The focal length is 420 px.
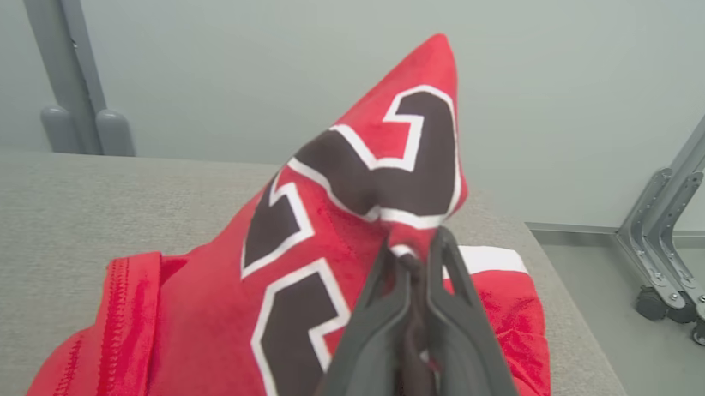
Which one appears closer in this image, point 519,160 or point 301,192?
point 301,192

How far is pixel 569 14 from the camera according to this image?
0.57 metres

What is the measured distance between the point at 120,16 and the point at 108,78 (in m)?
0.09

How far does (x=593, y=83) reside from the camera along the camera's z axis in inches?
24.95

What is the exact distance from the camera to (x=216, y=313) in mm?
114

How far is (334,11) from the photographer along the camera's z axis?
574 mm

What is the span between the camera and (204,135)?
2.259 ft

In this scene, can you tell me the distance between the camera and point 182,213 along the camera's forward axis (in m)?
0.32

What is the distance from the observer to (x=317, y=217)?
0.322ft

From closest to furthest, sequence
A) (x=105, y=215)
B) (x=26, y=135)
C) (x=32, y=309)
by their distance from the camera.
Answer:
(x=32, y=309) → (x=105, y=215) → (x=26, y=135)

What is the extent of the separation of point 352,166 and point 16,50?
69.5cm

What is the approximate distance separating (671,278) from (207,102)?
41.55 inches

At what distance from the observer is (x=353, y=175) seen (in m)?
0.10

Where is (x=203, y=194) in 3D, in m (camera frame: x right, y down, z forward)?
(-0.113, -0.003, 0.340)

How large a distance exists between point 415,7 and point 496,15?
0.12 m

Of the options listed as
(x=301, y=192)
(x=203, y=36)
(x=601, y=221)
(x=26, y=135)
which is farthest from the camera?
(x=601, y=221)

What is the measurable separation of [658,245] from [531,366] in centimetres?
86.2

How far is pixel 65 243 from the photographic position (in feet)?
0.92

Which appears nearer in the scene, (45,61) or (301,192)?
(301,192)

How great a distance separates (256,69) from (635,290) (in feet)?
3.38

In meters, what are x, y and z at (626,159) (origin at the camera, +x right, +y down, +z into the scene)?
(0.505, -0.072, 0.721)

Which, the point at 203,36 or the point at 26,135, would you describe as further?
the point at 26,135

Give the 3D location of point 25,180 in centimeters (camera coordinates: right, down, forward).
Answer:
(-23.3, -1.3, 33.0)
